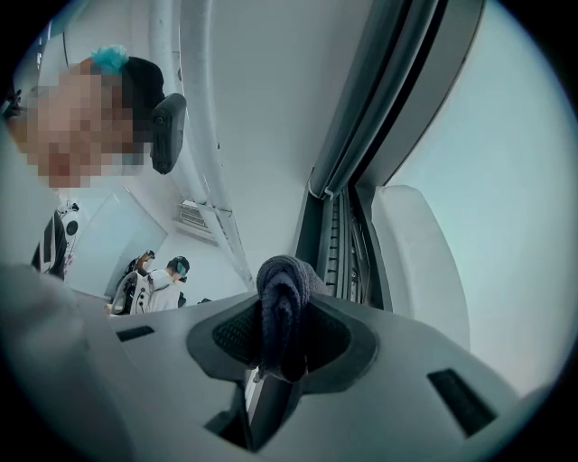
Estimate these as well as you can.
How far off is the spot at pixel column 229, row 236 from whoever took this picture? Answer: roughly 134.2 cm
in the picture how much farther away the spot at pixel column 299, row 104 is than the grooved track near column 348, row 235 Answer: roughly 3.0 cm
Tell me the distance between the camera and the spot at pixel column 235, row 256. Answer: roughly 198.0 cm
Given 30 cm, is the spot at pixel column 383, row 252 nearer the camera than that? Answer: yes
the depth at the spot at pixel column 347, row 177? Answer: roughly 17.8 cm
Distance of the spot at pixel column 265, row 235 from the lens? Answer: roughly 67.0 cm
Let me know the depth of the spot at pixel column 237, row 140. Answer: roughly 29.6 cm
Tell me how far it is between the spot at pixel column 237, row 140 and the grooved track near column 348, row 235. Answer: roughly 33.4 cm
